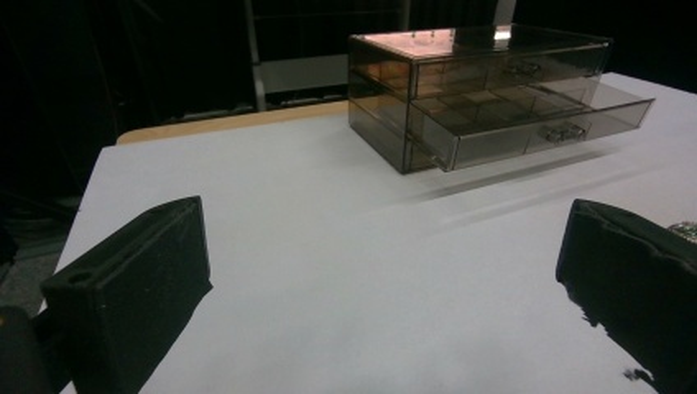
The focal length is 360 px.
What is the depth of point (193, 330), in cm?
20.0
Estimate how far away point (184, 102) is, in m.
1.549
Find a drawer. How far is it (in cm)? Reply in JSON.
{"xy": [477, 119], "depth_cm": 34.5}
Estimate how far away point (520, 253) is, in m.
0.251
